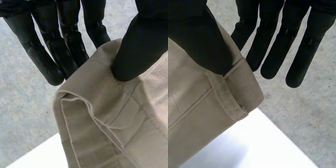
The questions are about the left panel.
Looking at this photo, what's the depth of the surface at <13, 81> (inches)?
20.2 in
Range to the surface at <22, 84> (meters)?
0.525 m
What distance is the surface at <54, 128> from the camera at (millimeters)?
582 mm
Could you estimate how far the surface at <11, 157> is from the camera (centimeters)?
52.8 cm
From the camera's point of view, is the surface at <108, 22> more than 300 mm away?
yes
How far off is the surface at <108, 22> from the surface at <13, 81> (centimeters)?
48.1 cm
